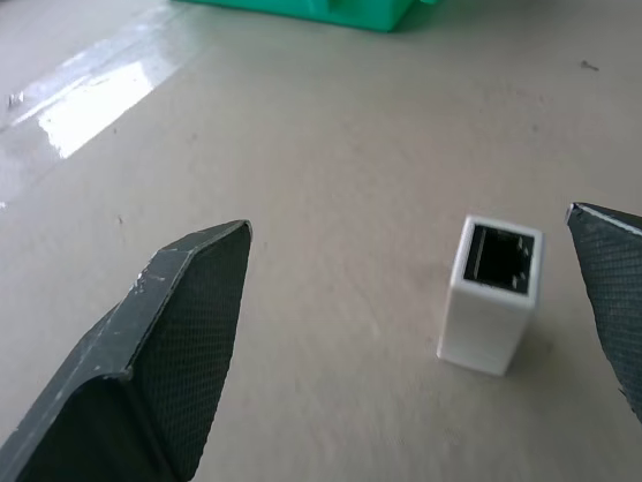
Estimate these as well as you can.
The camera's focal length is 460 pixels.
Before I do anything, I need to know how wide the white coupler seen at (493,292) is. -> Edge to edge, the white coupler seen at (493,292) spans 0.017 m.
